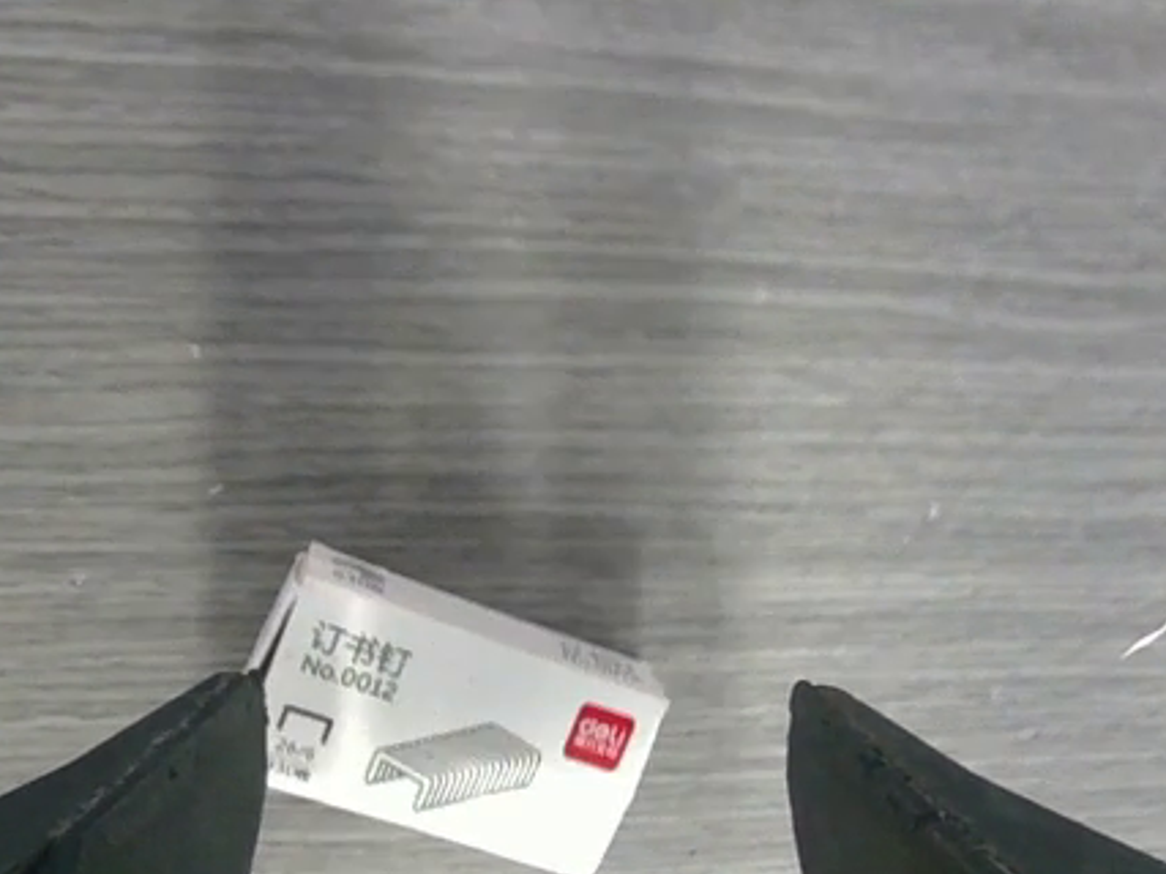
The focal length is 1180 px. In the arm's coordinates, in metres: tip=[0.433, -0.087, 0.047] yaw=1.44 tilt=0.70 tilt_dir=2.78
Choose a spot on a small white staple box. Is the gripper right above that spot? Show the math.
Small white staple box: pixel (468, 725)
Going straight down, the gripper lands at: (507, 675)
Error right in the picture ≈ -0.006 m
Error up in the picture ≈ -0.007 m
Picture right, in the arm's axes = (cos(yaw), sin(yaw)) = (cos(1.44), sin(1.44)) = (0.130, 0.991)
Picture up, in the arm's axes = (-sin(yaw), cos(yaw)) = (-0.991, 0.130)
Move = error right × picture right + error up × picture up = -0.006 × (0.130, 0.991) + (-0.007) × (-0.991, 0.130) = (0.006, -0.007) m
Goal = tip + move = (0.433, -0.087) + (0.006, -0.007) = (0.439, -0.094) m
Distance to move = √(0.006² + (-0.007)²) = 0.009 m
Lined up (within 0.02 m)? 0.009 < 0.02, so yes
